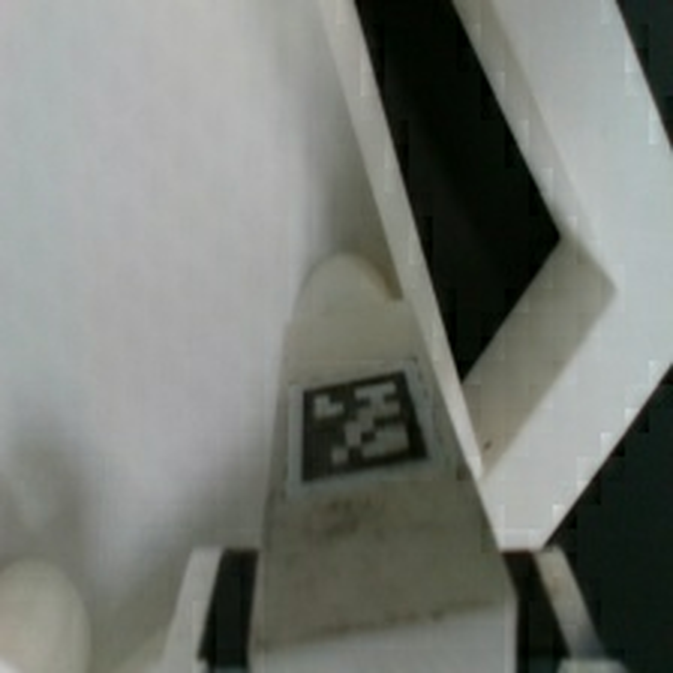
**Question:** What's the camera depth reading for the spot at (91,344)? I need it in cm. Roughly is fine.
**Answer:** 14

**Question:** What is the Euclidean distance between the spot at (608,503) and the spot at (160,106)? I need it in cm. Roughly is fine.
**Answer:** 16

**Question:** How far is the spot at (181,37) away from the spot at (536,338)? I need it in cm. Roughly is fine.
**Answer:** 10

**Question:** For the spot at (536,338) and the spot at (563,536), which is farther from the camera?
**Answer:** spot at (563,536)

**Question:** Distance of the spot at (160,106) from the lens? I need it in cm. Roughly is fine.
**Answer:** 13

